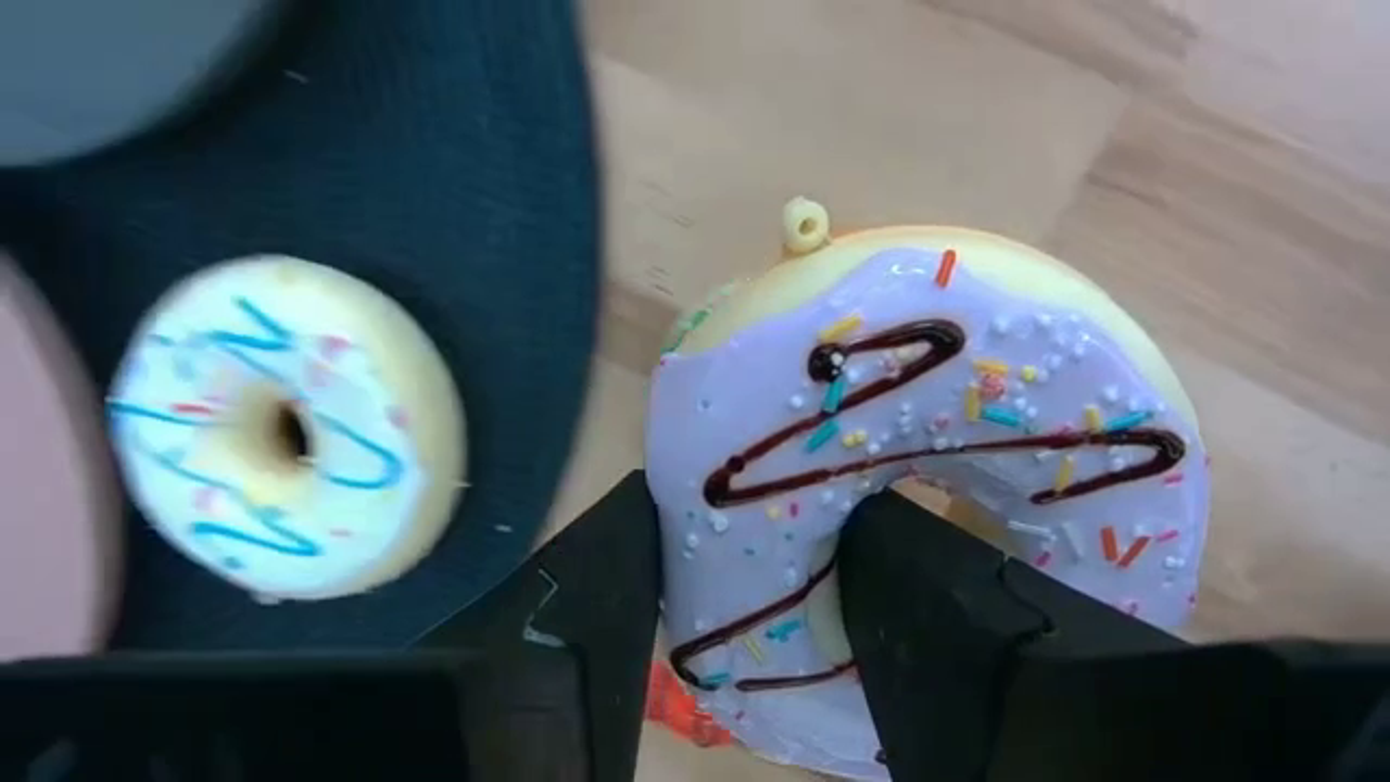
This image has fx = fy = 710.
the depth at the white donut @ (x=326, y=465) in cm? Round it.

16 cm

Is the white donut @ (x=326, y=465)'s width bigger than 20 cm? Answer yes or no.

no

